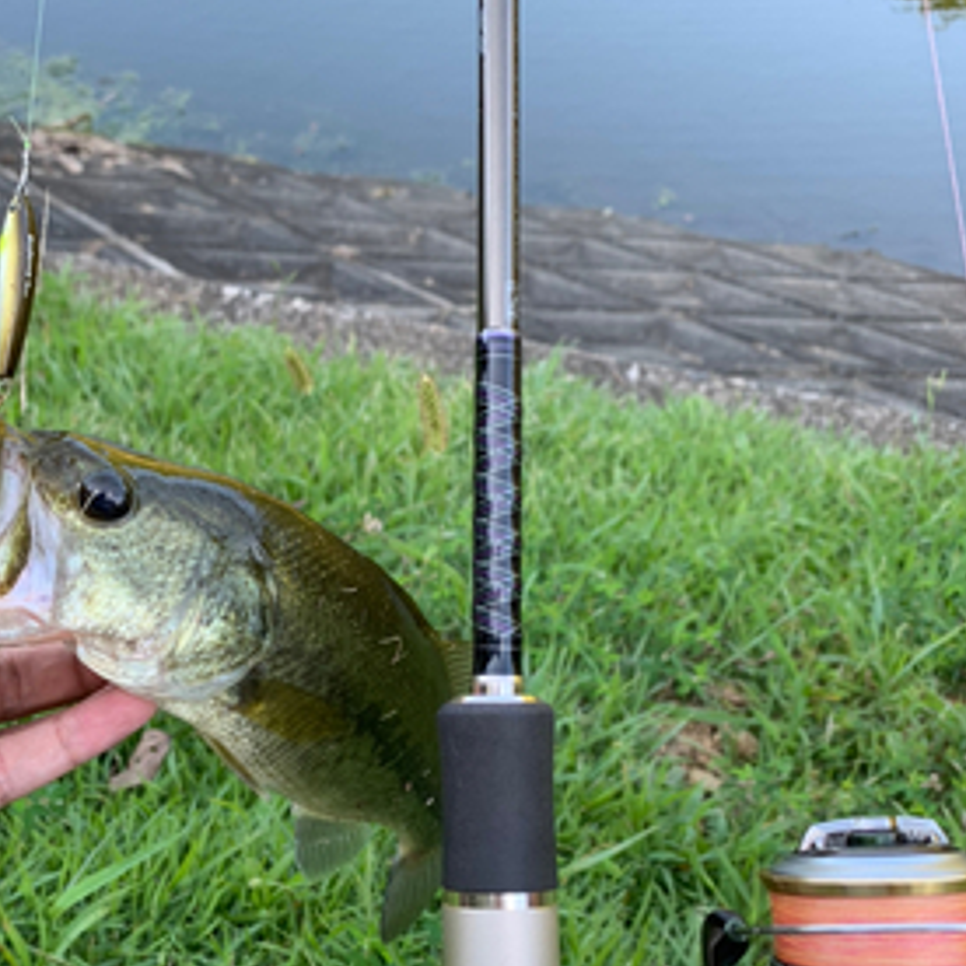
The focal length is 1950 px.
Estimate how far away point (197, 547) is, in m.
0.425
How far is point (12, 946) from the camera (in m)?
0.677
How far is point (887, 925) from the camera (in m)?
0.418
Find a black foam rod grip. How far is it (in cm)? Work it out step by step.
Pixel: (498, 796)
Edges: (491, 701), (502, 890)
Apparent size = √((502 - 491)² + (890 - 701)²) = 189 px
True size ≈ 4.4 cm
Depth = focal length × true size / apparent size = 1950 × 4.4 / 189 = 45.4 cm
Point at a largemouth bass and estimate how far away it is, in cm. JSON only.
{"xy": [222, 631], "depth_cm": 43.5}
